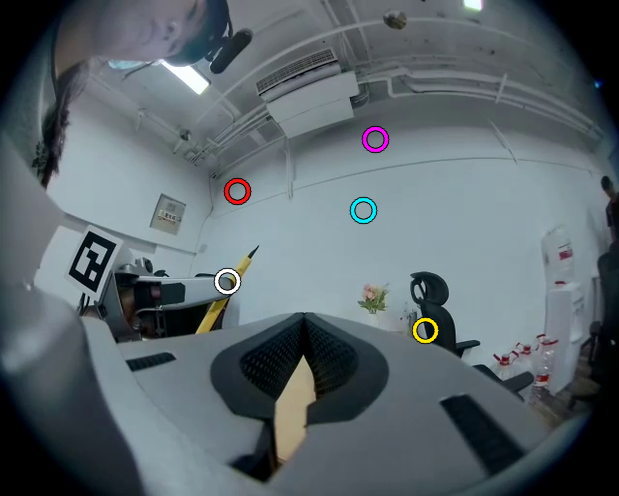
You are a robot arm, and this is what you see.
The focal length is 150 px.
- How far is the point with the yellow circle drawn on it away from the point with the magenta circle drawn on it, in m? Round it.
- 1.8 m
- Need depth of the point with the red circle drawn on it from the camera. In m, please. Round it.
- 2.1 m
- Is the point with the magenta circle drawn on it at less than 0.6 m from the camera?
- No
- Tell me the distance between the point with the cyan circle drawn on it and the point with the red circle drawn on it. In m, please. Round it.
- 1.9 m
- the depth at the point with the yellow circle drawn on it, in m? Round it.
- 0.7 m
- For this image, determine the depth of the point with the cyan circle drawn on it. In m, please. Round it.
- 1.2 m
